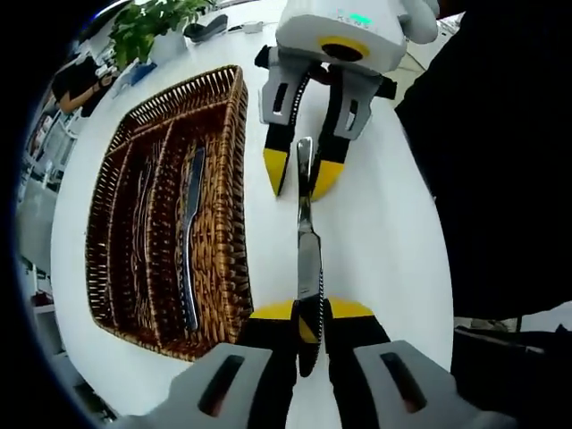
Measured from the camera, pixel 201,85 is 0.208 m away.
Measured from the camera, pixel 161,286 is 0.137 m away.
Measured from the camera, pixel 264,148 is 0.147 m away.
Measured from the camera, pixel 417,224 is 0.180 m away.
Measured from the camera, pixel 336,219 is 0.183 m away.
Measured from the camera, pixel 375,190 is 0.191 m away.
